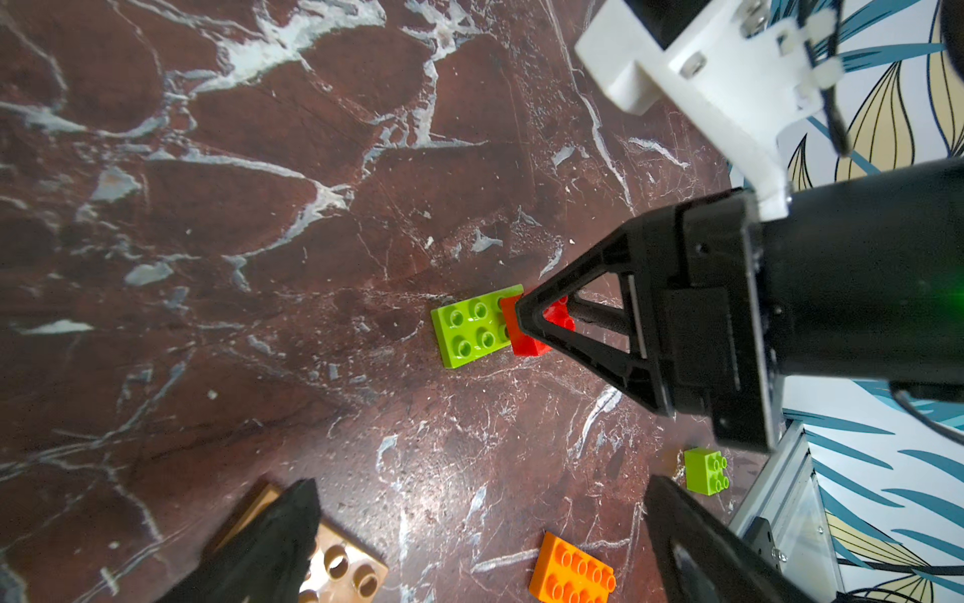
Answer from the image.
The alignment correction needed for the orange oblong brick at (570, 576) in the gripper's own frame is 6 centimeters right and 15 centimeters down.
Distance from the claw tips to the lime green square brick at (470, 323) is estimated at 10 centimeters.
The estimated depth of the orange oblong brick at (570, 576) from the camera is 21 centimeters.
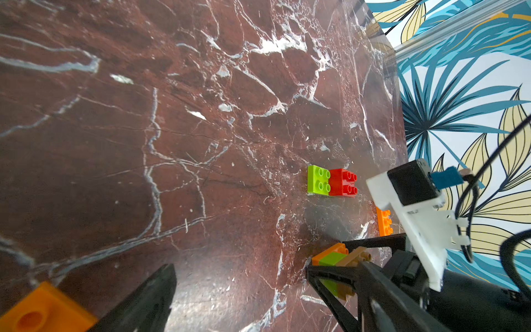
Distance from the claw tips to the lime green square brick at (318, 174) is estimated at 15 centimeters.
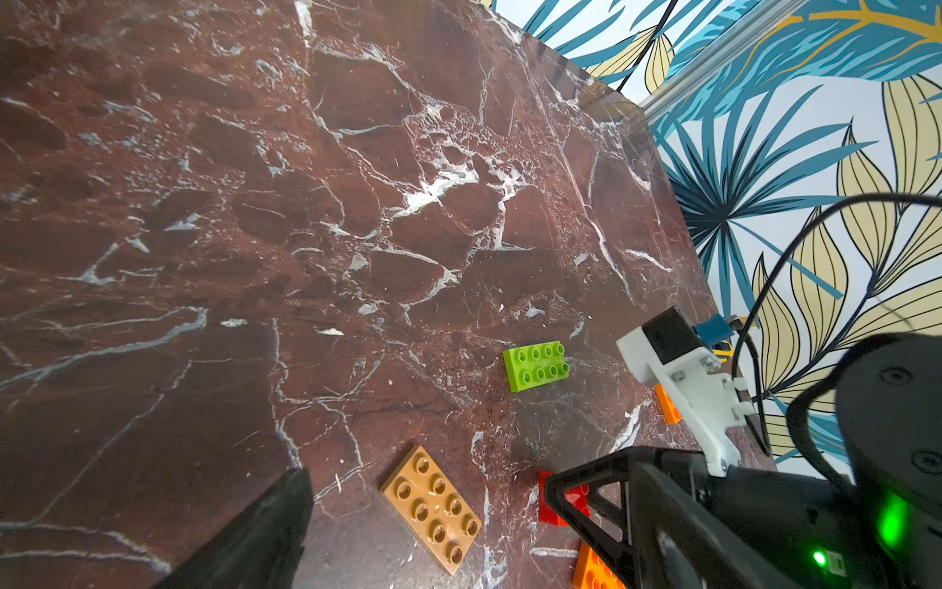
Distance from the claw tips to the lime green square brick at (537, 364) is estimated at 19 centimeters.
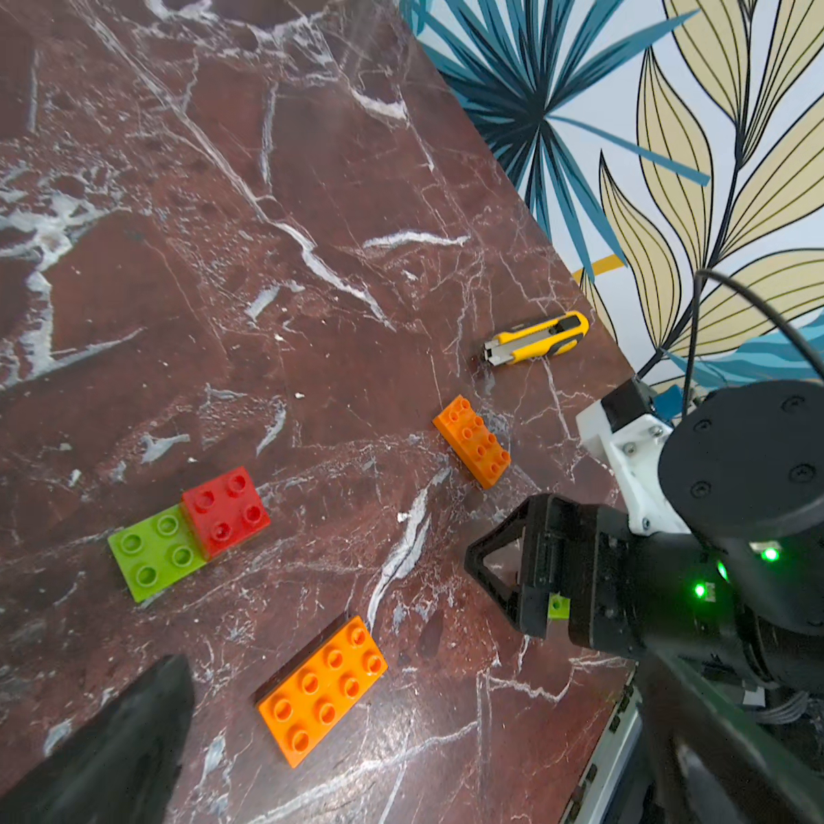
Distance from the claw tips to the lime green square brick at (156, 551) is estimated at 18 centimeters.
